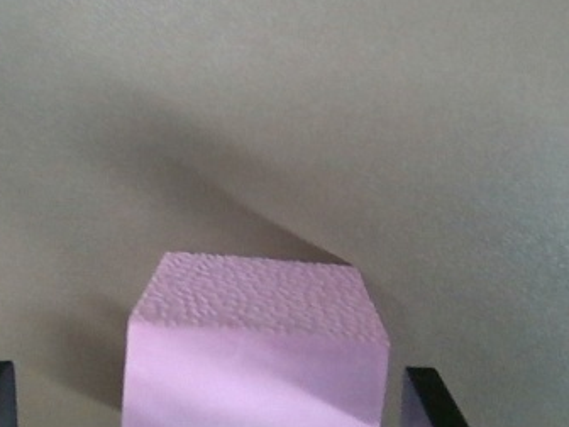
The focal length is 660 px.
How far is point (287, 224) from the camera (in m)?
0.210
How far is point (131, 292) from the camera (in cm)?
21.4
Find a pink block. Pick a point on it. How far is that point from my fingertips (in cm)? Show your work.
Where the fingertips would meet: pixel (209, 399), depth ~ 16.4 cm
Pink block: pixel (258, 356), depth ~ 15.1 cm
Ahead = object depth - fingertip depth = 15.1 - 16.4 = -1.3 cm
Right of the fingertips ~ 1.2 cm
Down from the fingertips ~ -1.5 cm
Straight-line distance = sqrt(ahead**2 + right**2 + down**2) = sqrt((-1.3)**2 + 1.2**2 + (-1.5)**2) = 2.3 cm
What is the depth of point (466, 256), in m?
0.210
